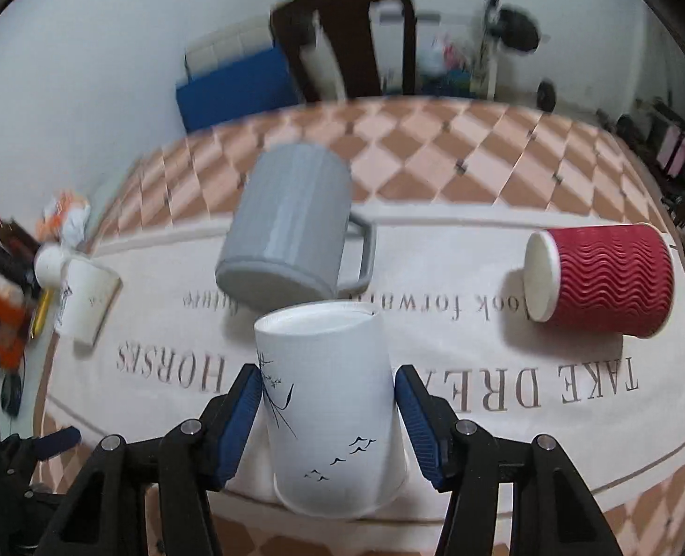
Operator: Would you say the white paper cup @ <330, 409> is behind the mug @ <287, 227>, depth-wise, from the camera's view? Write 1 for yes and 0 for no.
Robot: 0
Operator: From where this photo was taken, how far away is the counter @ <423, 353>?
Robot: 17.7 centimetres
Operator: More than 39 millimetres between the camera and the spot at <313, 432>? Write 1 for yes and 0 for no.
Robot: 1
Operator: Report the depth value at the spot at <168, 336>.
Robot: 21.3 centimetres
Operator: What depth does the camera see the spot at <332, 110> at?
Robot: 34.9 centimetres
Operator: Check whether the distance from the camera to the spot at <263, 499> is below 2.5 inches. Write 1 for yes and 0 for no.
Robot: 0
